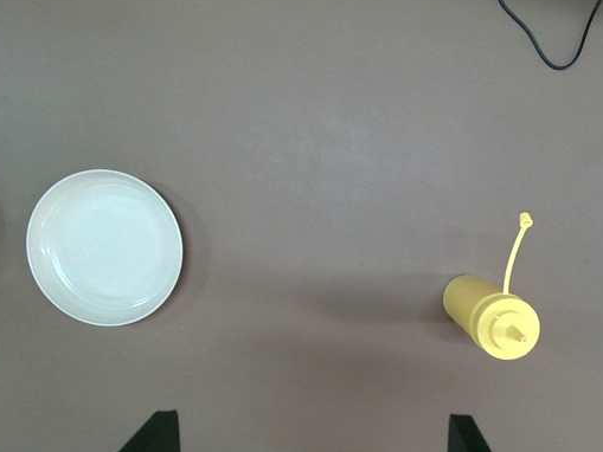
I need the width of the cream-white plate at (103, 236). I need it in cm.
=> 19.5
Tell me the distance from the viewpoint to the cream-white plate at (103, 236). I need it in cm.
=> 59.1
